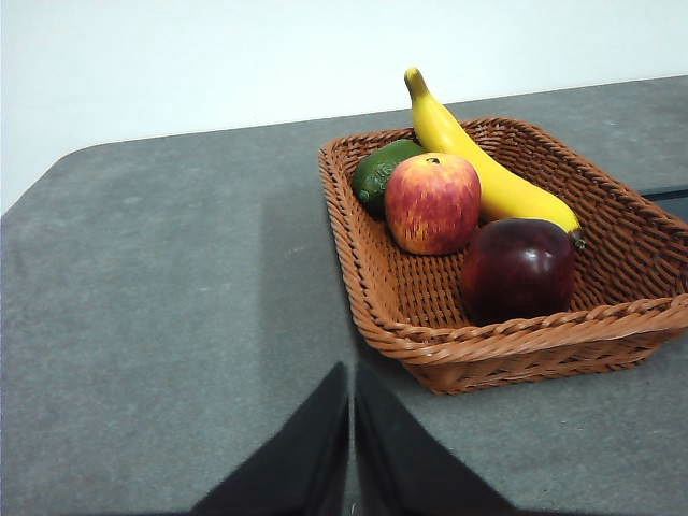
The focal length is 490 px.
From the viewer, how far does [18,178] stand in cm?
68.1

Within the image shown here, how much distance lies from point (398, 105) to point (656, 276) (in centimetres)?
50.9

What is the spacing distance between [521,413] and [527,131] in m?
0.27

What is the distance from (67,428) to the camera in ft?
0.87

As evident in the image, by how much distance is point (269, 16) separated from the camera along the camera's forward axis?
2.057ft

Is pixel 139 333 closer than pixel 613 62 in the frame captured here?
Yes

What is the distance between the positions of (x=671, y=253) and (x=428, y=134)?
20.0cm

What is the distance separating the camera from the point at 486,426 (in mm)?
248

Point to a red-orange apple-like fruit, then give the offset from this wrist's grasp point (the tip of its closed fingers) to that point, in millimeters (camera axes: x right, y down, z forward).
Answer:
[432, 203], offset (53, -67, 204)

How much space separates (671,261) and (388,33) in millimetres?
512

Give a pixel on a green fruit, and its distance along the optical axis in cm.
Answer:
(382, 173), 38.7 cm

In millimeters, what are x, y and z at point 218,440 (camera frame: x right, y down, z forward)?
(-68, 93, 252)

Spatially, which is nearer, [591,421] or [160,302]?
[591,421]

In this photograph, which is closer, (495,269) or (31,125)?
(495,269)

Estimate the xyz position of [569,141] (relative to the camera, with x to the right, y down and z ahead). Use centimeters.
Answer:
(25.0, -13.5, 56.6)

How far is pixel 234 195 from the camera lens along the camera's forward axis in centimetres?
50.4

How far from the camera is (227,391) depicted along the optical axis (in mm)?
279

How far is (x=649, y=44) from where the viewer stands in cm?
73.4

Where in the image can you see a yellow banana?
[478,161]

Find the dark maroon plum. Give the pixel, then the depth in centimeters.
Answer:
[518,270], 26.1 centimeters

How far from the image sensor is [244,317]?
1.095 feet

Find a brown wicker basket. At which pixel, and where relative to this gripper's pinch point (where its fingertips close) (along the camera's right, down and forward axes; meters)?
(505, 348), offset (0.065, 0.009, 0.087)
